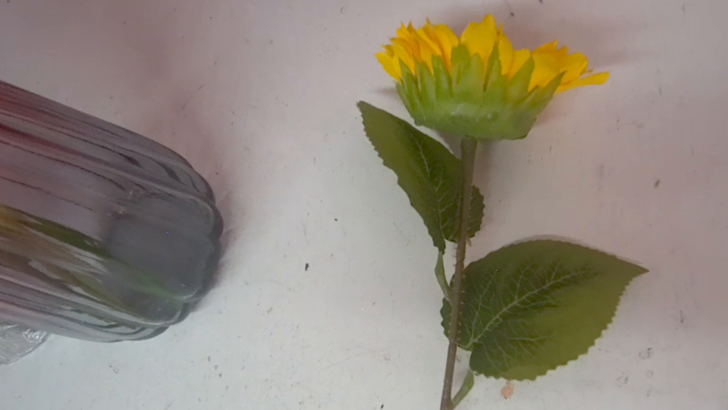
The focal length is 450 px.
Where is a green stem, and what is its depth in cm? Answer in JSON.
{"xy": [468, 143], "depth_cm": 22.1}
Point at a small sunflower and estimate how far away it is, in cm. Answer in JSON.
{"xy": [477, 86], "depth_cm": 18.5}
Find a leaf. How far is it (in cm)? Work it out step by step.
Position in the image: (541, 289)
Edge pixels: (462, 304), (613, 315)
Size in pixels = sqrt((613 - 462)**2 + (315 - 304)**2) = 151 px
Actual size ~ 6.6 cm
Depth = focal length * actual size / size in pixels = 450 * 6.6 / 151 = 19.7 cm
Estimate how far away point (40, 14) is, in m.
0.34
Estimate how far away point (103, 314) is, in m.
0.21
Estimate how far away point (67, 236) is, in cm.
18.8
